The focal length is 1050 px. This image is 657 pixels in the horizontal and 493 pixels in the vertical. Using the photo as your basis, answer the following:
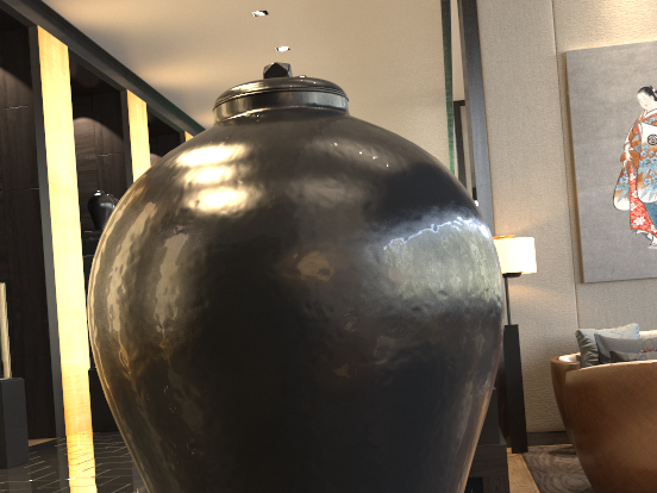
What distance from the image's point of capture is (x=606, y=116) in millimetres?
6912

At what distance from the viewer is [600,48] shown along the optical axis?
6948 millimetres

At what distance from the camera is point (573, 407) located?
15.6ft

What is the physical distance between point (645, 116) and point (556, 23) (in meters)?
0.83

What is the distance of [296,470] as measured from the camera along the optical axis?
66cm

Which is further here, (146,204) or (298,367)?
(146,204)

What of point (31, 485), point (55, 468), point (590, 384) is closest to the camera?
point (590, 384)

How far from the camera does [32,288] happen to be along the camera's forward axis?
34.2 ft

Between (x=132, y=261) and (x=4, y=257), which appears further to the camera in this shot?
(x=4, y=257)

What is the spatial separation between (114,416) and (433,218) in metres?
0.27

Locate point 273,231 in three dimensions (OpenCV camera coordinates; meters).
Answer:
(-0.03, -0.01, 0.66)

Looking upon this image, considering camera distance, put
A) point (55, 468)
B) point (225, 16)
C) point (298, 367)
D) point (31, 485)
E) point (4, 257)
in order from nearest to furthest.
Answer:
1. point (298, 367)
2. point (31, 485)
3. point (55, 468)
4. point (4, 257)
5. point (225, 16)

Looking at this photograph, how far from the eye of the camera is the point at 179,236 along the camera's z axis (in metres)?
0.67

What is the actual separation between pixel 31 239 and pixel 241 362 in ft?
33.6

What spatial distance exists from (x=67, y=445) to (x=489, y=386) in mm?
8952

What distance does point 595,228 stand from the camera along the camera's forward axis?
6864 millimetres

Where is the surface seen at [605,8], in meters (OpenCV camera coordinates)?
(1.78, -1.52, 7.00)

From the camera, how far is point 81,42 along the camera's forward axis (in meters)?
12.0

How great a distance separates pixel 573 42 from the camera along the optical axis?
7010mm

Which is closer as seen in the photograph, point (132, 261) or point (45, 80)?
point (132, 261)

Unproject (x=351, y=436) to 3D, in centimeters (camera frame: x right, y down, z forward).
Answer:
(1, 12, 66)

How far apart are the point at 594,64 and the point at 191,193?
6.61m

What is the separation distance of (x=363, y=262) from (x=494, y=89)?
21.5 feet
